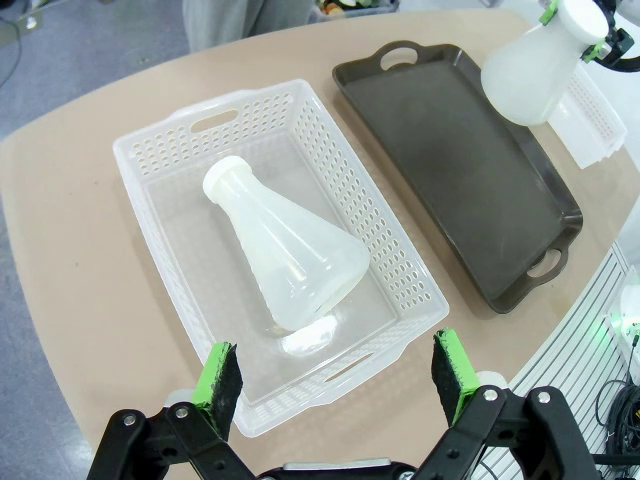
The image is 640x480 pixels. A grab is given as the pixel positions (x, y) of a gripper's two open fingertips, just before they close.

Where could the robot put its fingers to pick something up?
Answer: [[235, 252], [318, 213]]

